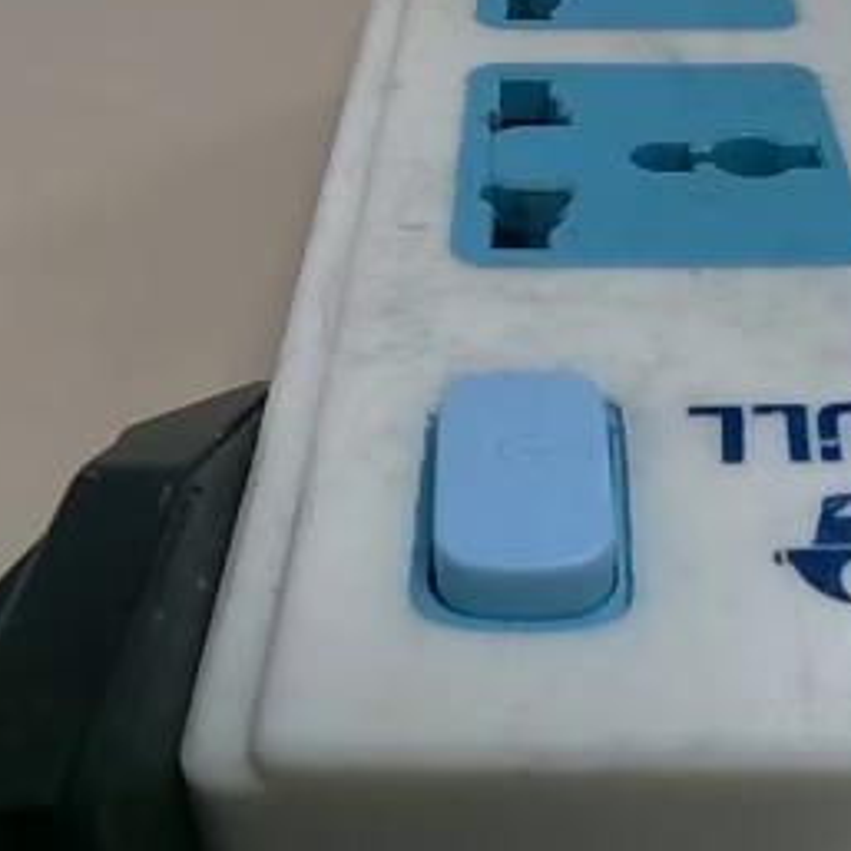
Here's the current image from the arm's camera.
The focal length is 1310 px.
Query: how wide the blue switch is (mm)? No need to be exact.
Result: 11 millimetres
Query: the depth at the blue switch (mm)? No need to be exact.
Result: 72 millimetres
